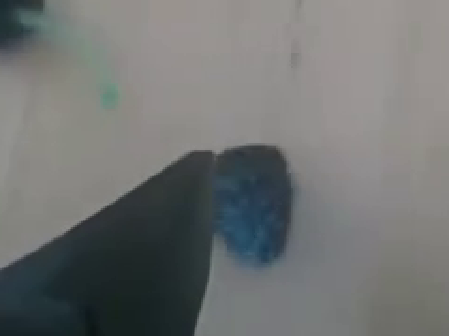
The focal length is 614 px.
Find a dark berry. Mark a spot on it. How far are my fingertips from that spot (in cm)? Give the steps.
Where the fingertips would meet: pixel (351, 194), depth ≈ 10.9 cm
Dark berry: pixel (252, 203), depth ≈ 13.7 cm
Ahead = object depth - fingertip depth = 13.7 - 10.9 = 2.8 cm
Right of the fingertips ≈ -1.9 cm
Down from the fingertips ≈ 0.7 cm
Distance = sqrt(ahead^2 + right^2 + down^2) = sqrt(2.8^2 + (-1.9)^2 + 0.7^2) = 3.5 cm
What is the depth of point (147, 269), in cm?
8.2
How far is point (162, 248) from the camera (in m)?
0.090
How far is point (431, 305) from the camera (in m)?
0.149
